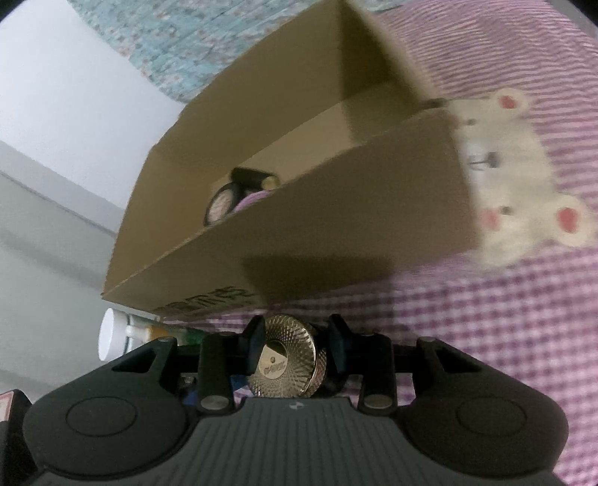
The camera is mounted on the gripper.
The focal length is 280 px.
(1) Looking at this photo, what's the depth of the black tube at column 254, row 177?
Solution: 10.9 in
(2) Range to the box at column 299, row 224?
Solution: 4.6 in
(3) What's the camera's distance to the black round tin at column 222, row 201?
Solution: 12.2 in
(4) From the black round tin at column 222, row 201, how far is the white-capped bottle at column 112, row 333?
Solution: 7.5 in
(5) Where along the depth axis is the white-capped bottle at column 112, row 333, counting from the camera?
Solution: 7.4 in
